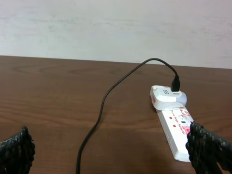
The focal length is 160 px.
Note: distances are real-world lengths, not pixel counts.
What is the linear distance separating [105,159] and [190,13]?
52.7 centimetres

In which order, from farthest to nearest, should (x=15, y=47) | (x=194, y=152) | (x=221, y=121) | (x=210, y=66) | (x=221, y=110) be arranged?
(x=210, y=66)
(x=15, y=47)
(x=221, y=110)
(x=221, y=121)
(x=194, y=152)

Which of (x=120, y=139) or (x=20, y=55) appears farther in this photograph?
(x=20, y=55)

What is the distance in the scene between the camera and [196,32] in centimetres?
56.4

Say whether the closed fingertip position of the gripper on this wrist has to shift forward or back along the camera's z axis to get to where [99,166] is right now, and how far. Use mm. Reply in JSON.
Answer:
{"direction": "forward", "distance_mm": 157}

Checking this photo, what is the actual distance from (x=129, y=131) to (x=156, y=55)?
1.236ft

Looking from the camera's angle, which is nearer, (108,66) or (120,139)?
(120,139)

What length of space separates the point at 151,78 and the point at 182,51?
18.9 centimetres

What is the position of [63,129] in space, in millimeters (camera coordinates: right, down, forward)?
(-106, 85, 309)

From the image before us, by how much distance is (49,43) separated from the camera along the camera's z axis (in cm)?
56.7

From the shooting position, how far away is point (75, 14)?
1.704ft

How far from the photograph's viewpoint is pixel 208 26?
0.56 metres

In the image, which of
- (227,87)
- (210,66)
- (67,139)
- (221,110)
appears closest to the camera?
(67,139)

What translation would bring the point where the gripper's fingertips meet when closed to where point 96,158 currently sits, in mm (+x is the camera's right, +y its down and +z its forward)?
(-27, 86, 167)

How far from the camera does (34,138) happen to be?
0.28 meters

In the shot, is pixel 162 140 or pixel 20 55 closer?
pixel 162 140

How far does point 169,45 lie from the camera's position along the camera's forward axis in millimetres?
586

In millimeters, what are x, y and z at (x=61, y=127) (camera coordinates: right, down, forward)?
(-110, 83, 311)

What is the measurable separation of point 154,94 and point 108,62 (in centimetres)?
30.8

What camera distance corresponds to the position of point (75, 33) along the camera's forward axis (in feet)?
1.81

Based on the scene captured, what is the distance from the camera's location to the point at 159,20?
21.32 inches

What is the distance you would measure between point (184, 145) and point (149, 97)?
17.4 cm

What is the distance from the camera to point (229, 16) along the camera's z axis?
1.773 ft

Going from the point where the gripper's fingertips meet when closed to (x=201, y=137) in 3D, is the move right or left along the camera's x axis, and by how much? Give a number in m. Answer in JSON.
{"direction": "right", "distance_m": 0.051}

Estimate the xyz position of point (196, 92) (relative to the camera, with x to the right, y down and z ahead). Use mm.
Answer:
(231, 17, 463)

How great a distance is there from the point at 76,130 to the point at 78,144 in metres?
0.03

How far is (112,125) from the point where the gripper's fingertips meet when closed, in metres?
0.24
